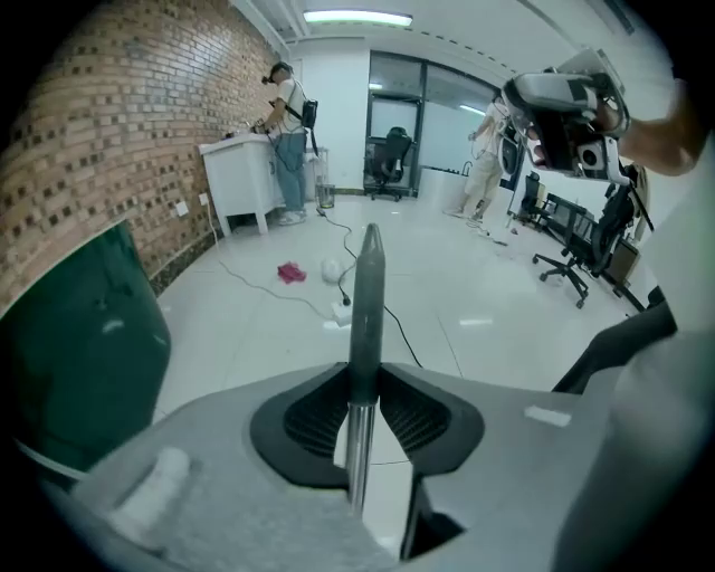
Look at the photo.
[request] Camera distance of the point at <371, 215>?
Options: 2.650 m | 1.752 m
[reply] 1.752 m
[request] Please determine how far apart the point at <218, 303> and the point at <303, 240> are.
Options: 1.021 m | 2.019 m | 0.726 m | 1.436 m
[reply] 0.726 m
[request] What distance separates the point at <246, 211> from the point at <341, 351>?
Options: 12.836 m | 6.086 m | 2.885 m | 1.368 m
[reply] 1.368 m
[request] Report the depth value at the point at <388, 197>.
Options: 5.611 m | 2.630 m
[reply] 2.630 m
